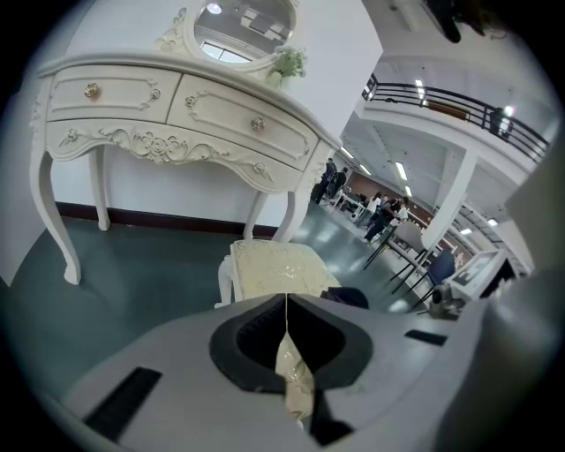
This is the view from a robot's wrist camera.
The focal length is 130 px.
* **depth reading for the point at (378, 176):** 4468 mm
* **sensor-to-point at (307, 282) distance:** 270 mm
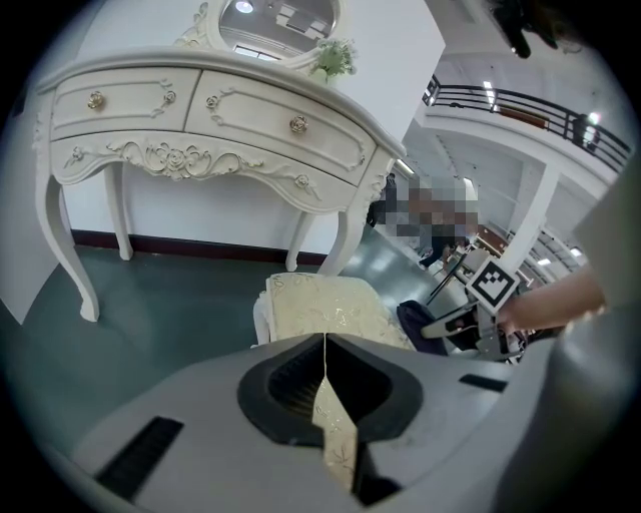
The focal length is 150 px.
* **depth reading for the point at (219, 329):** 509 mm
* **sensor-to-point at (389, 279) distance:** 1545 mm
